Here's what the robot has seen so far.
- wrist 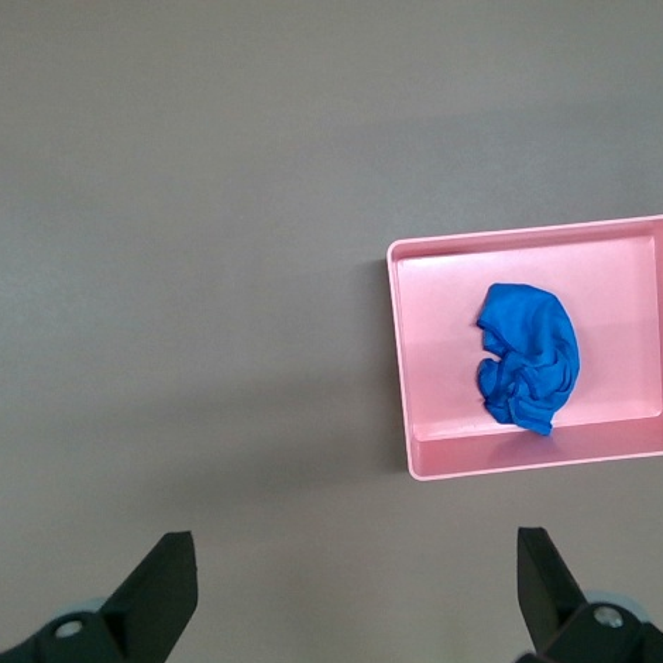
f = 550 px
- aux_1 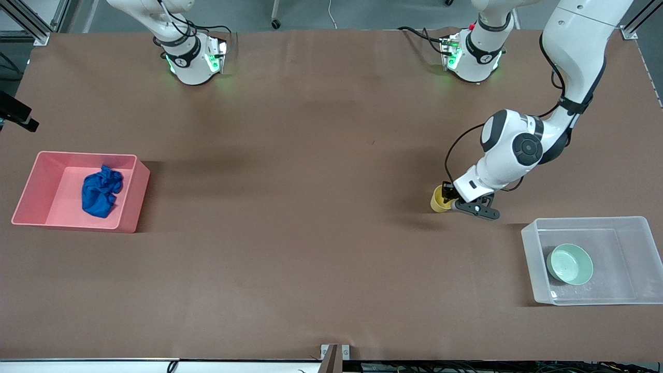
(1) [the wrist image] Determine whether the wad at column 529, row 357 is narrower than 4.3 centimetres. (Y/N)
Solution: N
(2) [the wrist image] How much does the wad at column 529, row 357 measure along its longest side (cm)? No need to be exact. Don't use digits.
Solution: Seventeen centimetres
